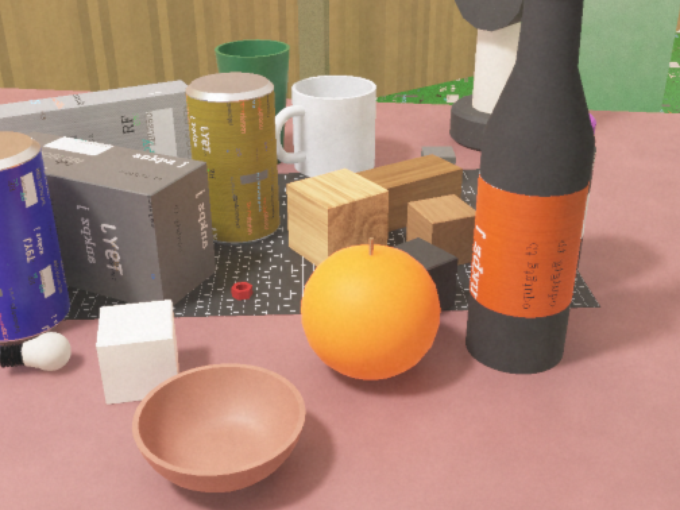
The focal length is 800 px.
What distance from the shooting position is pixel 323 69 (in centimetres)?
277.1

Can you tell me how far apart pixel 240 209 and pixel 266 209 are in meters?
0.022

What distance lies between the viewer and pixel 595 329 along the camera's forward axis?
1.696 ft

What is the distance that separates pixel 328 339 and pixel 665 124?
59.6 cm

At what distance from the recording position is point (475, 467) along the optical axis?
40.6 centimetres

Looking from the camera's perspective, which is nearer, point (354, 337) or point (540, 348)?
point (354, 337)

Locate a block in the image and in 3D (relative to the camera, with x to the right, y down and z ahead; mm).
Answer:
(335,213), at (-3, -29, 561)

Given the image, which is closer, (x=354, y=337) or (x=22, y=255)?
(x=354, y=337)

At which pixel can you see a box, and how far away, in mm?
(128, 219), 511 mm

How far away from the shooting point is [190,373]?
1.400 ft

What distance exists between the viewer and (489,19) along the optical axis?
0.749 meters

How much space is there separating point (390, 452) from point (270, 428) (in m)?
0.064

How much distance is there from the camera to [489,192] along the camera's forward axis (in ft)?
1.435

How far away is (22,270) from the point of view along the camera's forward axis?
0.482 metres

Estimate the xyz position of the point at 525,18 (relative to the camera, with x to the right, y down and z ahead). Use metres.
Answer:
(0.094, -0.120, 0.403)

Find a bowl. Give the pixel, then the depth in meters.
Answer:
[219,427], 0.427 meters

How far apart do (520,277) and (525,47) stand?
124 millimetres

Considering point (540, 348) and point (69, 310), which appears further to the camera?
point (69, 310)

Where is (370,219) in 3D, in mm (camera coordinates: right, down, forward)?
(22, -26, 583)

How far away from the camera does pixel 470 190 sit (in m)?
0.716
